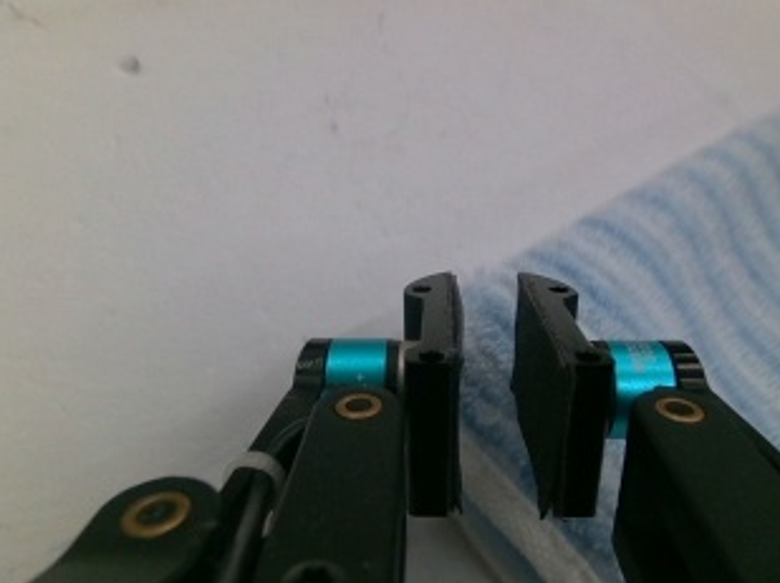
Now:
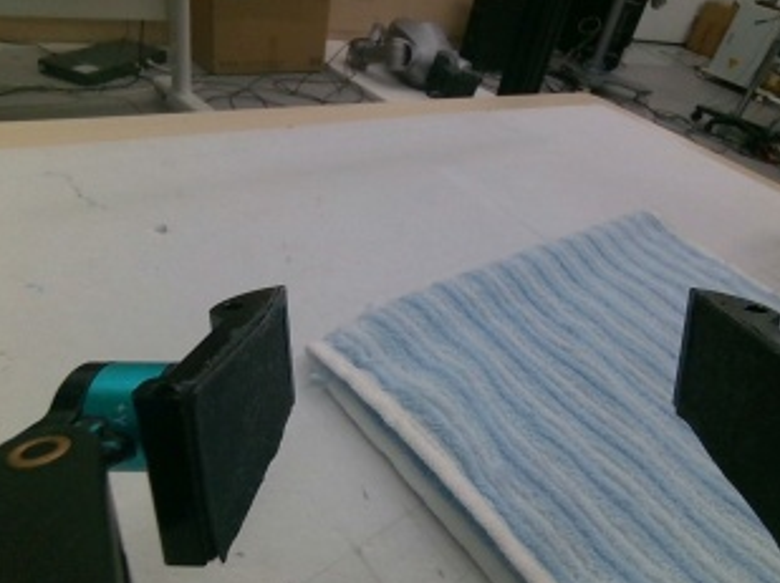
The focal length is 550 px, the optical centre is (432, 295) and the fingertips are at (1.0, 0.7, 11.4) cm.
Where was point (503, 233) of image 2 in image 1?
[657, 88]
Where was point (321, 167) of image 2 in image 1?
out of view
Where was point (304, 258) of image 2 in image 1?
[358, 125]
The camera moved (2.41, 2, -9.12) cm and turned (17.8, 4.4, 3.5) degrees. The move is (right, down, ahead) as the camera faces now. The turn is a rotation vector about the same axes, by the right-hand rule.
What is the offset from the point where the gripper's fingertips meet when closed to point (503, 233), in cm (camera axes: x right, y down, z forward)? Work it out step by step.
Match in image 1: (657, 88)
Lens distortion: small
Corrected for the turn = (657, 88) rotated by (-17.8, -4.4, -3.5) degrees = (589, 260)
Disparity in x = 589 - 503 = 86 px
Pixels from centre = 589 - 432 = 157 px
Depth = (focal length * move right - pixels from centre * move ahead) / disparity = (550 * 2.41 - 157 * (-9.12)) / 86 = (1325.5 - (-1431.84)) / 86 = 2757.34 / 86 = 32.1 cm
Right of the camera = (x - centre x) * depth / focal length = (503 - 432) * 32.1 / 550 = 4.1 cm
Down from the camera = (y - centre y) * depth / focal length = (233 - 295) * 32.1 / 550 = -3.6 cm
From the fingertips = (right, down, depth) - fingertips = (4.1, -3.6, 32.1) - (1.0, 0.7, 11.4) = (3.1, -4.3, 20.7) cm
Between the fingers? no
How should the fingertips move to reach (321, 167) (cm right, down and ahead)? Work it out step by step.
Match in image 1: out of view, so can't triangulate
Depth by eye ~ 33.4 cm
Right of the camera = (x - centre x) * depth / focal length = (321 - 432) * 33.4 / 550 = -6.7 cm
Down from the camera = (y - centre y) * depth / focal length = (167 - 295) * 33.4 / 550 = -7.8 cm
From the fingertips = (right, down, depth) - fingertips = (-6.7, -7.8, 33.4) - (1.0, 0.7, 11.4) = (-7.7, -8.5, 22.0) cm
Between the fingers? no
